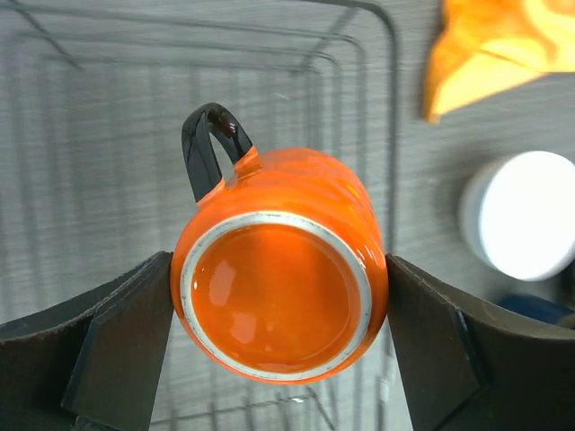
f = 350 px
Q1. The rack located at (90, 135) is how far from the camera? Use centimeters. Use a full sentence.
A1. In camera coordinates, the rack located at (90, 135) has a depth of 28.0 cm.

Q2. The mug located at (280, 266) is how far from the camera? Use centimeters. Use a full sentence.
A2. In camera coordinates, the mug located at (280, 266) has a depth of 12.3 cm.

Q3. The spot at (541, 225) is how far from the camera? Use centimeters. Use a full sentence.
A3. In camera coordinates, the spot at (541, 225) has a depth of 32.9 cm.

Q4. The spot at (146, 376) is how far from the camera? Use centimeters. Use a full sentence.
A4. In camera coordinates, the spot at (146, 376) has a depth of 11.1 cm.

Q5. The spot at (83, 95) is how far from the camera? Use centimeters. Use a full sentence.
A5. In camera coordinates, the spot at (83, 95) has a depth of 27.4 cm.

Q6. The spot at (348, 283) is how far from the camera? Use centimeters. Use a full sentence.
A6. In camera coordinates, the spot at (348, 283) has a depth of 12.2 cm.

